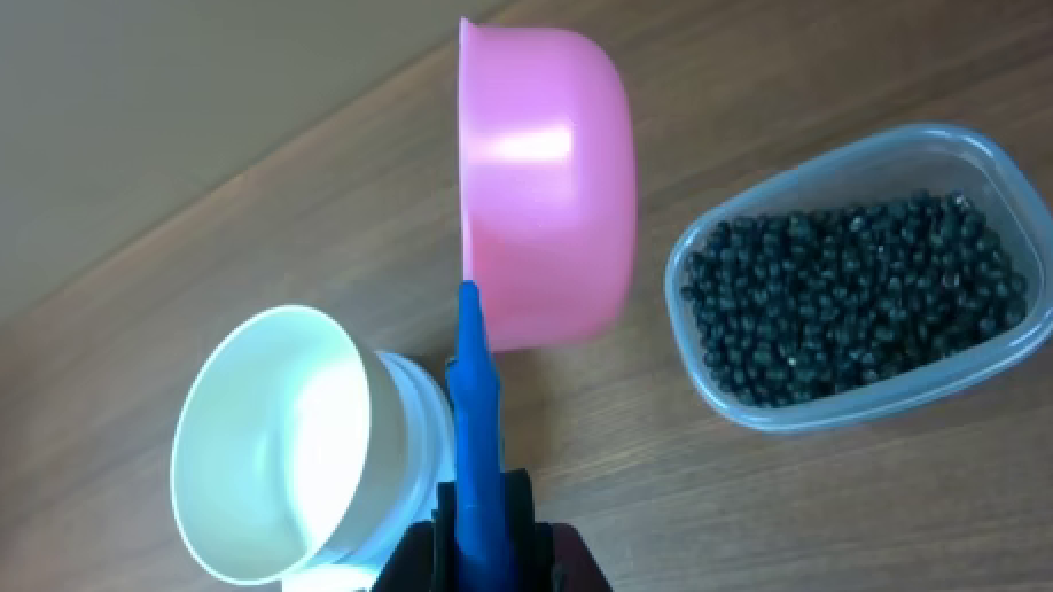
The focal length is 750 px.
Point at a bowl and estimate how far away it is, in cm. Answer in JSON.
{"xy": [941, 159], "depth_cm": 33.9}
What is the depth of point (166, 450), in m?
0.653
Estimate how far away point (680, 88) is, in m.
0.496
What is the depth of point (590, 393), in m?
0.459
